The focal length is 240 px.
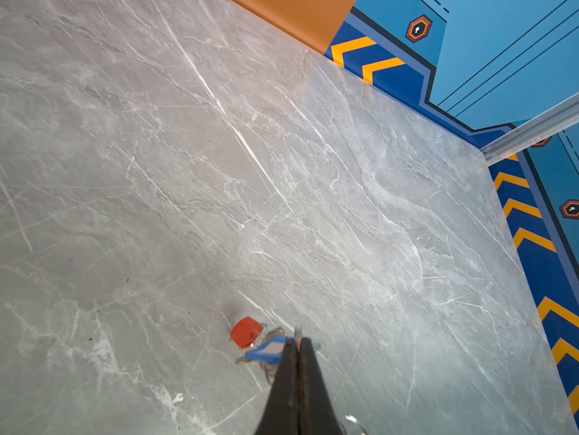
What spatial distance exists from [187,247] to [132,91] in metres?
0.177

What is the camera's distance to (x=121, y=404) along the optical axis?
18.9 cm

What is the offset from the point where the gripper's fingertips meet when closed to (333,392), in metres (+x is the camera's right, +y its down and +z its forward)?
(0.045, 0.125, 0.167)

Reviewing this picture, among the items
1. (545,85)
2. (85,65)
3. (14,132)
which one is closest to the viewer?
(14,132)

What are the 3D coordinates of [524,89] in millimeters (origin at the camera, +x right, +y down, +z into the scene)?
(560, -285, 552)

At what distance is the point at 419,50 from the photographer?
0.487 m

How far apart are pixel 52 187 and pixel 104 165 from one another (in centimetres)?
4.1

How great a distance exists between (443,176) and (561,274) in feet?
1.162

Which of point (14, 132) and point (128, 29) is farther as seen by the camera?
point (128, 29)

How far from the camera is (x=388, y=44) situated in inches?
19.03

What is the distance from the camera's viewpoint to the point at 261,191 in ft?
1.000

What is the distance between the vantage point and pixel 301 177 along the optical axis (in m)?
0.341

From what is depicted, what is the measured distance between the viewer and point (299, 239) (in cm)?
30.5

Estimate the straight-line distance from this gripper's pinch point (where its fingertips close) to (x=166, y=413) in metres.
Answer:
0.172

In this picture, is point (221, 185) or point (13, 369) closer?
point (13, 369)

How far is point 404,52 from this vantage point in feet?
1.617

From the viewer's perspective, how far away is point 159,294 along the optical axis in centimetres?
22.2

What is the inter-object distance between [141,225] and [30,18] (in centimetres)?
23.2

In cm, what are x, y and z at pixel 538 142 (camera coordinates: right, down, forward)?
(67.5, -18.9, 62.8)

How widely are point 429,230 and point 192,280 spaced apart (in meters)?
0.401

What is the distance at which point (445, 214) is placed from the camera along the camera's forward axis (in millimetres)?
478

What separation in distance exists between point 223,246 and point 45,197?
5.89 inches

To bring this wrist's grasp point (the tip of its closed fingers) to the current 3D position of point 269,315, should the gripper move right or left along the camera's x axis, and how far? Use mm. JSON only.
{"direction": "left", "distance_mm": 24}

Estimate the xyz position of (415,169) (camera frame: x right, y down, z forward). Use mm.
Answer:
(258, -91, 485)

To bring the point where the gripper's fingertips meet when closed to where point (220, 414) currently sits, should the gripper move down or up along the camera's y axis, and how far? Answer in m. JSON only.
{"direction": "down", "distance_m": 0.108}

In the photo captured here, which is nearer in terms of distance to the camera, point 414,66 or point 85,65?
point 85,65

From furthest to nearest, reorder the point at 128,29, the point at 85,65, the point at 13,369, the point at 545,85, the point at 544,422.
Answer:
the point at 545,85
the point at 544,422
the point at 128,29
the point at 85,65
the point at 13,369
